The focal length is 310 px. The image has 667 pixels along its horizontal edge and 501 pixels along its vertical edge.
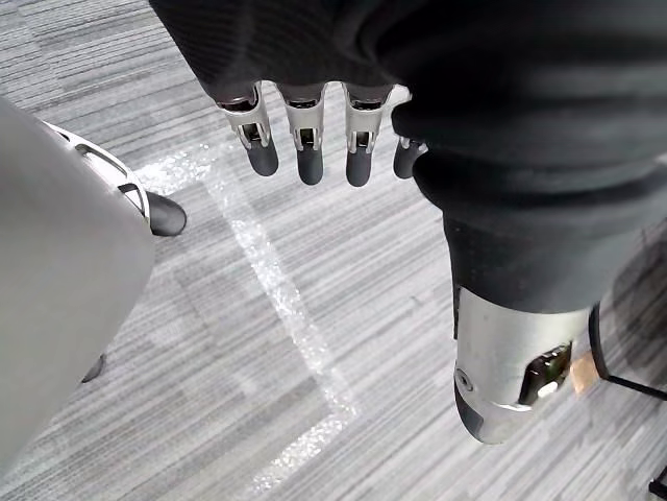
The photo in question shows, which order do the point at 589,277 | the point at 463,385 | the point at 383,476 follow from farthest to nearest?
the point at 383,476, the point at 463,385, the point at 589,277

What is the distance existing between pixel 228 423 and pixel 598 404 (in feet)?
3.732

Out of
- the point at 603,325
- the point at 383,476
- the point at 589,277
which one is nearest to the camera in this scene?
the point at 589,277

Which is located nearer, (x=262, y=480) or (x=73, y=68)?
(x=73, y=68)

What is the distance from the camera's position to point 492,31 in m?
0.047

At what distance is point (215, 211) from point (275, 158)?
426mm

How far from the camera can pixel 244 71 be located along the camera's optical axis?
9.0 centimetres

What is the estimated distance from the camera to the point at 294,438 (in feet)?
2.063

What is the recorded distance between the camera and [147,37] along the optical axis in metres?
0.489

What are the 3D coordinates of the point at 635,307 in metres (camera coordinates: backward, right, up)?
(-1.067, 0.985, -0.160)

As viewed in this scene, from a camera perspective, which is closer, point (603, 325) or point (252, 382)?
point (252, 382)

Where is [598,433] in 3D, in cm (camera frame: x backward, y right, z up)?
(-103.1, 83.5, -56.7)

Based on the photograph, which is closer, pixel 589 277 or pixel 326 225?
pixel 589 277

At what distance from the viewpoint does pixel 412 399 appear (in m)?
0.736

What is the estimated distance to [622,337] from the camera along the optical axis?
1048 mm

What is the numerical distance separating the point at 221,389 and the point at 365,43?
0.620 metres

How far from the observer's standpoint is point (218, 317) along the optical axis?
0.564 meters

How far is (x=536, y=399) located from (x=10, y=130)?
204 mm

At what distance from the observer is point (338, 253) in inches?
25.29

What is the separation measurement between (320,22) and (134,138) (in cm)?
55.1

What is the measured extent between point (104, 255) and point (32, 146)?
51 millimetres

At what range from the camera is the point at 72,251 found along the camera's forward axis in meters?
0.132

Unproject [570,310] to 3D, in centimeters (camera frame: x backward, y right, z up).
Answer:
(-7.5, 5.3, -1.2)
